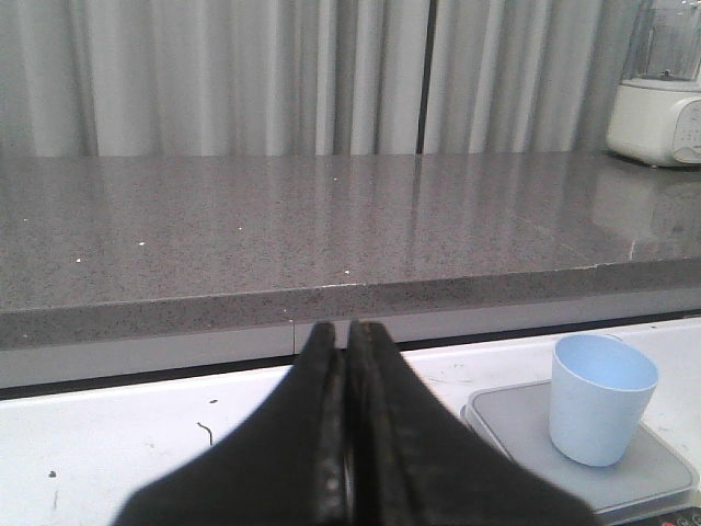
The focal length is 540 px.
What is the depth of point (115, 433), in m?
0.495
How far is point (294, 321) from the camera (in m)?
0.584
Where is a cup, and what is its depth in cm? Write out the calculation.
Pixel: (593, 415)
Edges: (565, 455), (618, 339)
Size in the image = √((618 − 565)² + (455 − 339)²) = 128 px
Actual size ≈ 10.3 cm
Depth = focal length × actual size / size in the image = 540 × 10.3 / 128 = 43.5 cm
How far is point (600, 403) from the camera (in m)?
0.396
